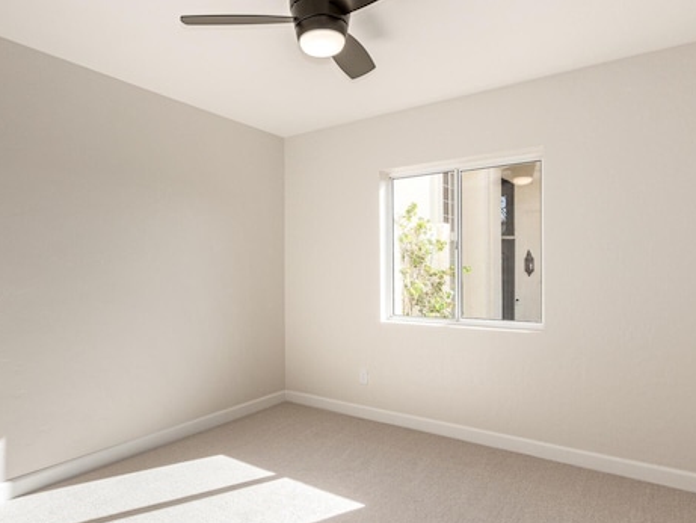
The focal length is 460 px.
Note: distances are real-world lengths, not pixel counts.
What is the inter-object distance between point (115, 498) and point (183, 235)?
180 cm

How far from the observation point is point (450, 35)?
2517 millimetres

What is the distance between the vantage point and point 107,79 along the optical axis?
9.70 ft

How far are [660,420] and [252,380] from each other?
9.66ft

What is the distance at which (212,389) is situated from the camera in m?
3.59

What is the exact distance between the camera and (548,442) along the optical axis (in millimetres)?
3030

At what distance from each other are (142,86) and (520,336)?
3.13m

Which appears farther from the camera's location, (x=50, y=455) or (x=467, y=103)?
(x=467, y=103)

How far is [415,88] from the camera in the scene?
3.24 m

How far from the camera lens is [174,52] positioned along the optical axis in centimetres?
264

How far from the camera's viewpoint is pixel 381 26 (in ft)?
7.90

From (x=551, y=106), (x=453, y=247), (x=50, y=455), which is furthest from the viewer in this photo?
(x=453, y=247)

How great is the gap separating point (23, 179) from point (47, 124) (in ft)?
1.21

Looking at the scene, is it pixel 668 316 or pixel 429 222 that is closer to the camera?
pixel 668 316

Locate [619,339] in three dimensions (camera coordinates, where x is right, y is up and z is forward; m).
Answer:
(1.64, -0.47, 2.81)

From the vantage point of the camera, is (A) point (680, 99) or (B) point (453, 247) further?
(B) point (453, 247)

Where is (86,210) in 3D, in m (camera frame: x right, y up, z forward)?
(-1.66, 0.32, 2.83)

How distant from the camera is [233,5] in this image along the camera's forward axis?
2.19 metres

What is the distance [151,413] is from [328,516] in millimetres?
1565

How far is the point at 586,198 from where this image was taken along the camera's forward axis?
2.94m

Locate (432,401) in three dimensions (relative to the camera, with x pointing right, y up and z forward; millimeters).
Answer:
(646, -1080, 3516)

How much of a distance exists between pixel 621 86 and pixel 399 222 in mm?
1819

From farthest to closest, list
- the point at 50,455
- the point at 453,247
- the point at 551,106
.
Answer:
the point at 453,247 > the point at 551,106 > the point at 50,455
